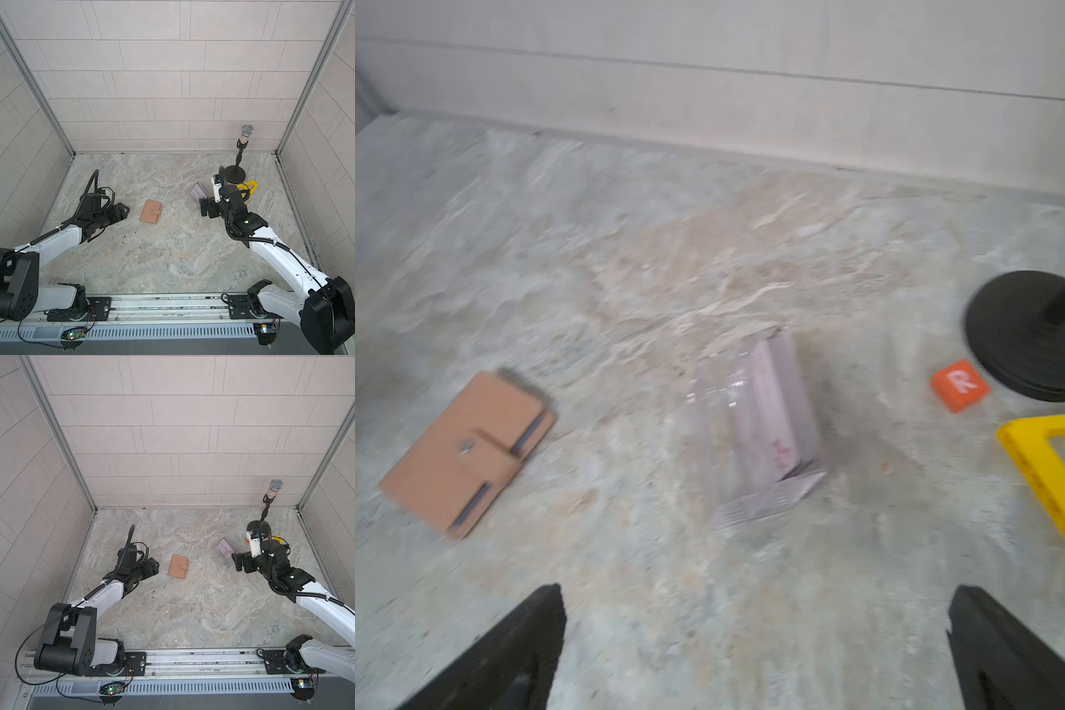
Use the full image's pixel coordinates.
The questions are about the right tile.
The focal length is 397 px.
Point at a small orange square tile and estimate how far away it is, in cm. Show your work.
Pixel: (958, 385)
Endpoints: (941, 400), (977, 371)
Size in the image = √((977 − 941)² + (400 − 371)²) = 46 px
True size ≈ 3.6 cm
Depth = focal length × true size ÷ size in the image = 397 × 3.6 ÷ 46 = 31.1 cm
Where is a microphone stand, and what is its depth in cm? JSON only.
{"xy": [1042, 343], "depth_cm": 32.0}
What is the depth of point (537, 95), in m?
0.533
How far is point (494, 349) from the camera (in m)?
0.373
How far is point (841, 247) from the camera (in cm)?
40.4
